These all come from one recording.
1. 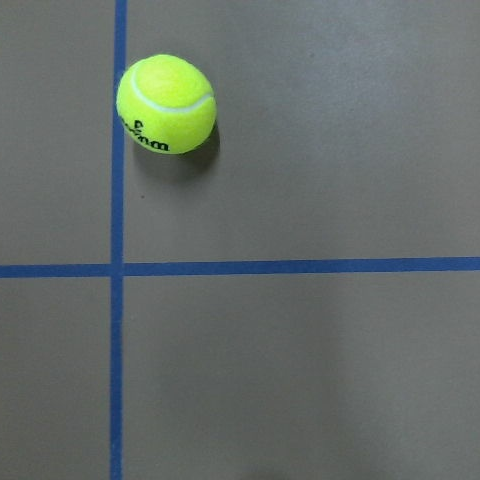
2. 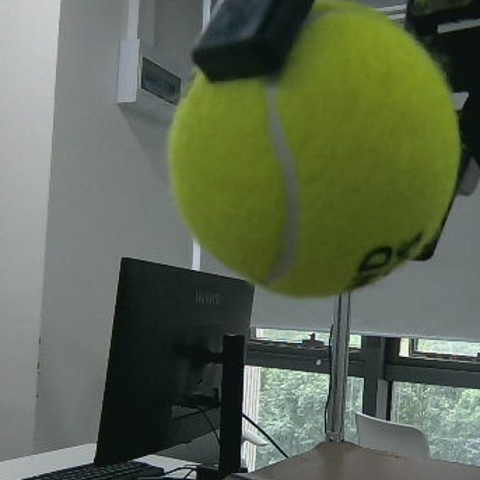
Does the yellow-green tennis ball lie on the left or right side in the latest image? right
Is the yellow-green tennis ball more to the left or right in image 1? left
